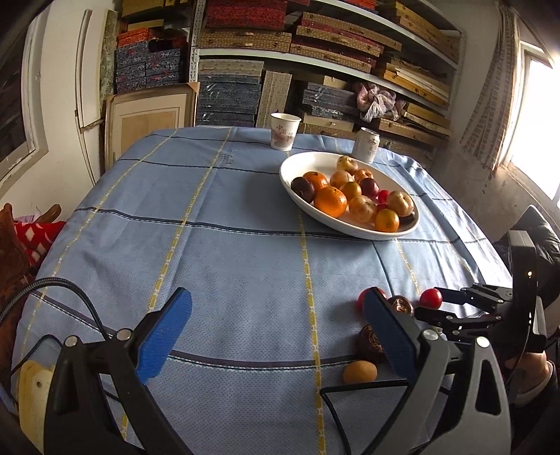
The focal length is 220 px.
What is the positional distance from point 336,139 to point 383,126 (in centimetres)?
84.0

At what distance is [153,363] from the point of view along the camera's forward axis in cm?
6.3

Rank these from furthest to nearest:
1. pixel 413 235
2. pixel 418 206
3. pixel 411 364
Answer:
pixel 418 206
pixel 413 235
pixel 411 364

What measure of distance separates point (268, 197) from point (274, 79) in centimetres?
115.0

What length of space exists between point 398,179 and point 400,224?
0.27 m

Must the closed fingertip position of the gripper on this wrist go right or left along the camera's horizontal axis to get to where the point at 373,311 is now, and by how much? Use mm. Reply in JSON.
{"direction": "right", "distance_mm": 49}

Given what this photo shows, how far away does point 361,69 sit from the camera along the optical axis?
3.271 ft

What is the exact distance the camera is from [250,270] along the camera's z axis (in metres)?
0.23

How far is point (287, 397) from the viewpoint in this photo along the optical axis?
0.14 m

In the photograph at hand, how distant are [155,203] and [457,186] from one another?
1875 millimetres

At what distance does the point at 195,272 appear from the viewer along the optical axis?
0.21 metres

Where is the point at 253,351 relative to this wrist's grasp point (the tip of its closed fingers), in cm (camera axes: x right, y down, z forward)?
(-2.0, 6.9, 3.4)

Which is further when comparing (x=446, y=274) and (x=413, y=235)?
(x=413, y=235)

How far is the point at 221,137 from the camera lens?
0.52 m

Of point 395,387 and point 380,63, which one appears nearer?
point 395,387

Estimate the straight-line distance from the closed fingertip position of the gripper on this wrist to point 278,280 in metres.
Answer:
0.10

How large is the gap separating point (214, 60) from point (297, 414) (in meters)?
1.48

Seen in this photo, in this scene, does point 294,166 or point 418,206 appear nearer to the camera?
point 294,166

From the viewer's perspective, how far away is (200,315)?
181mm

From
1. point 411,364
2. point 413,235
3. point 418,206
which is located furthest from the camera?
point 418,206

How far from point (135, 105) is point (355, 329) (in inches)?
58.39

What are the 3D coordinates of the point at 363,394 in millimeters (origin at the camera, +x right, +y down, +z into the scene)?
(76, 145, 138)

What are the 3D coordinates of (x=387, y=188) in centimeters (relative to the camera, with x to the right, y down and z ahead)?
(22.8, -8.8, 39.8)

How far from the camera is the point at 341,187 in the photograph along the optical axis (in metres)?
0.33

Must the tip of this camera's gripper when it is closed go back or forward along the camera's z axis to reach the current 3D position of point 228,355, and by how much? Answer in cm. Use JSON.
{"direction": "forward", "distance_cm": 2.6}

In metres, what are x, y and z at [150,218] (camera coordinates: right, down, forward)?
(-0.174, -0.017, 0.261)

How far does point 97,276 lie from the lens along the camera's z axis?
176mm
